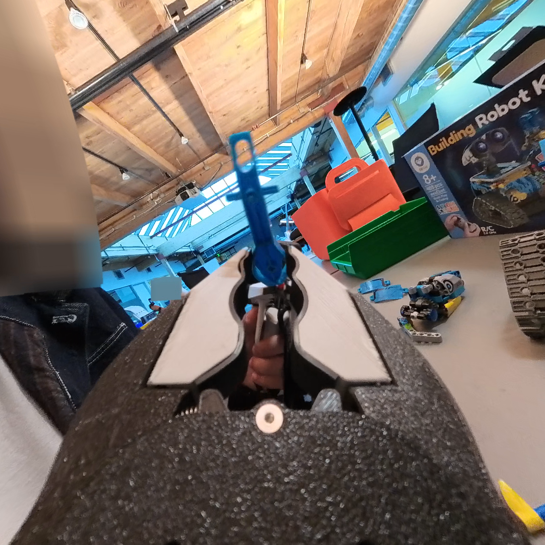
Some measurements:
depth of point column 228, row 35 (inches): 112.8
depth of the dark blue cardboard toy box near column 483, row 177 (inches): 15.5
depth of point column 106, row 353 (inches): 12.0
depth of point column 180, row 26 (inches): 81.7
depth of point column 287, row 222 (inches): 157.4
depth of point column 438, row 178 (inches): 18.4
